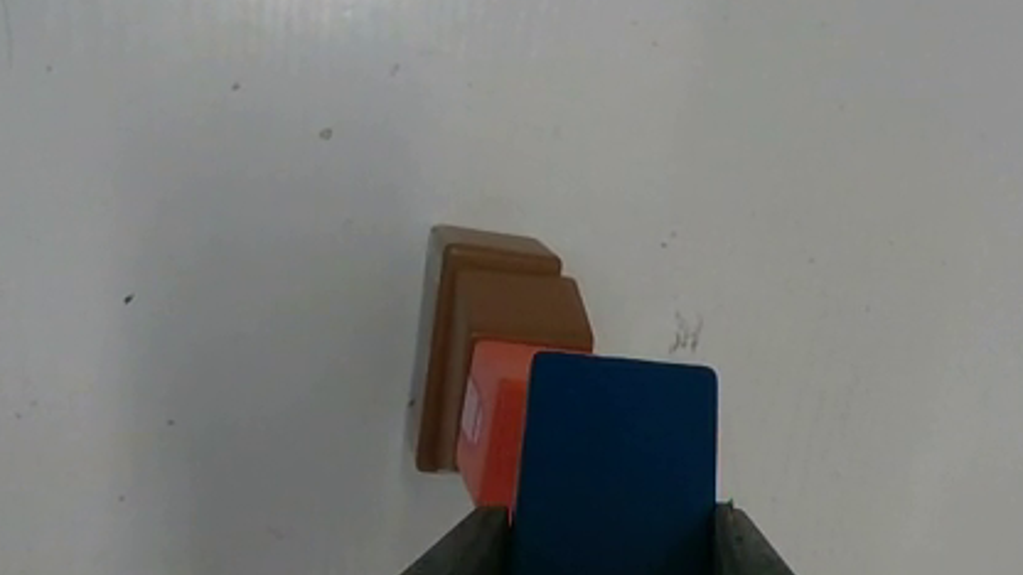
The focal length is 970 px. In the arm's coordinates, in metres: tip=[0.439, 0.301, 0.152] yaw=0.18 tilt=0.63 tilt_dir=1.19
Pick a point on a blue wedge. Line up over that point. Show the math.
Blue wedge: at (613, 487)
Where the gripper would land: (608, 529)
Error right in the picture ≈ 0.000 m
Error up in the picture ≈ 0.009 m
Picture right, in the arm's axes = (cos(yaw), sin(yaw)) = (cos(0.18), sin(0.18)) = (0.984, 0.179)
Picture up, in the arm's axes = (-sin(yaw), cos(yaw)) = (-0.179, 0.984)
Move = error right · picture right + error up · picture up = 0.000 · (0.984, 0.179) + 0.009 · (-0.179, 0.984) = (-0.002, 0.009) m
Target = tip + move = (0.439, 0.301) + (-0.002, 0.009) = (0.437, 0.310) m
Length of the move = √((-0.002)² + 0.009²) = 0.009 m
Already lined up (within 0.02 m)? 0.009 < 0.02, so yes
